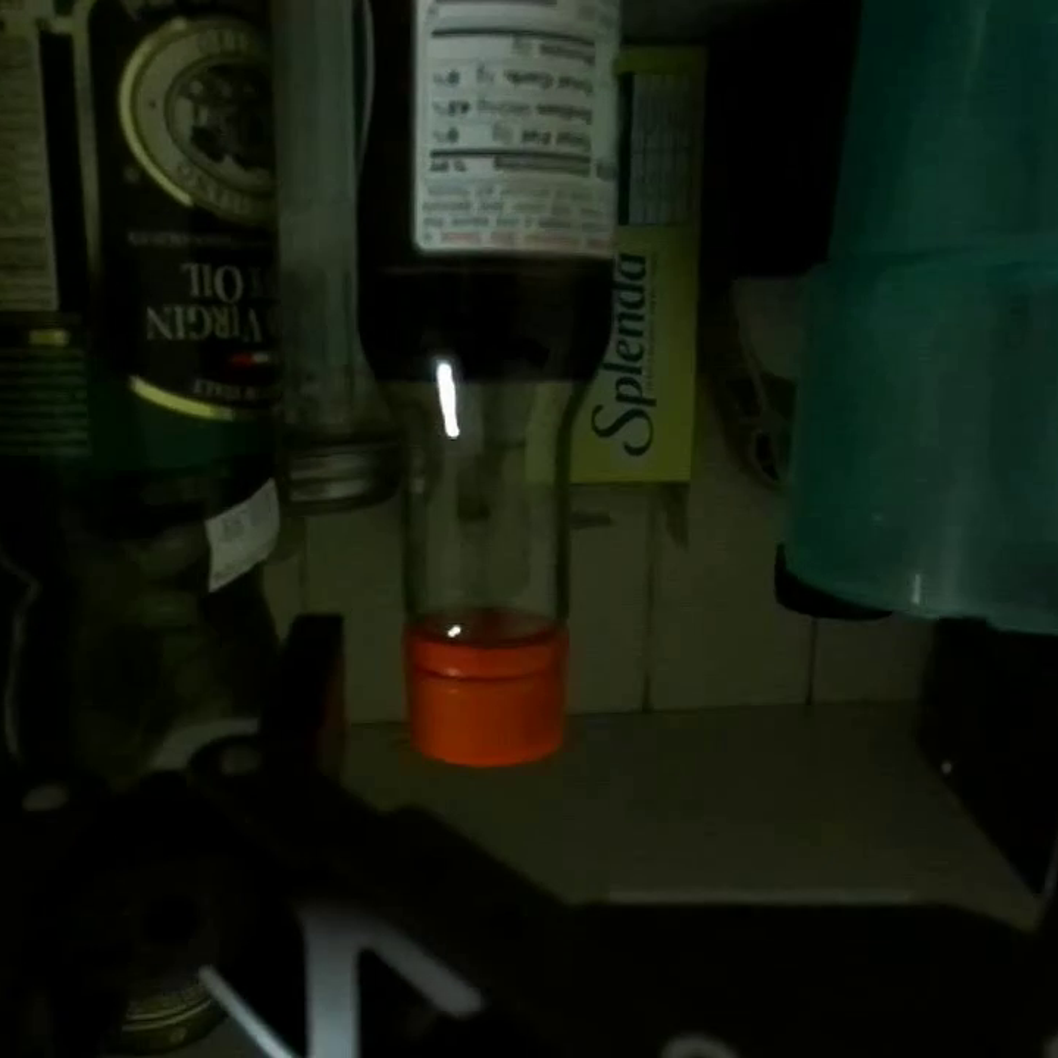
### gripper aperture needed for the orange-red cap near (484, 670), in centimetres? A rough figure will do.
About 3cm across.

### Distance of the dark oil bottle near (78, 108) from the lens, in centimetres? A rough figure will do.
About 18cm.

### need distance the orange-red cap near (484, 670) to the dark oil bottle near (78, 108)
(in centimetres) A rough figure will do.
They're about 12cm apart.

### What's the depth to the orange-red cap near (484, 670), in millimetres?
197mm, roughly.

